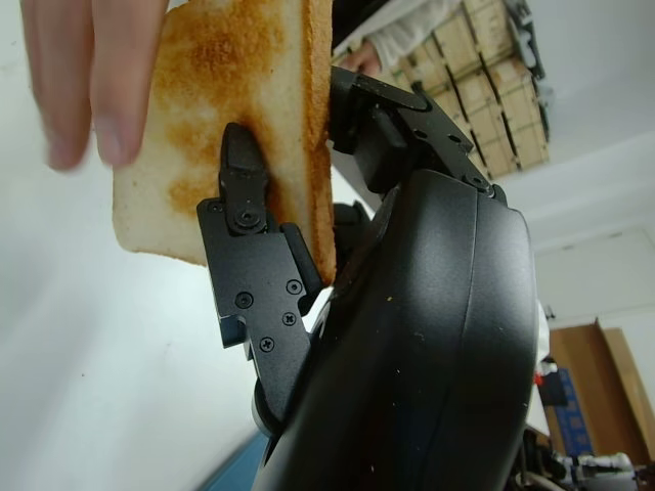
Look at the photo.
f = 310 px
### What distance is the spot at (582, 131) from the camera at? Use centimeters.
Roughly 260.4 centimeters.

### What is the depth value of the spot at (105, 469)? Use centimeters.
Its depth is about 17.1 centimeters.

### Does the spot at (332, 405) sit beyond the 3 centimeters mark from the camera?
Yes

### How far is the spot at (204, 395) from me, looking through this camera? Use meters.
Around 0.232 meters.

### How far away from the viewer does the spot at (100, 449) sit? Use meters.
It's about 0.172 meters away.

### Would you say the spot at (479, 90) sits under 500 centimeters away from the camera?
Yes

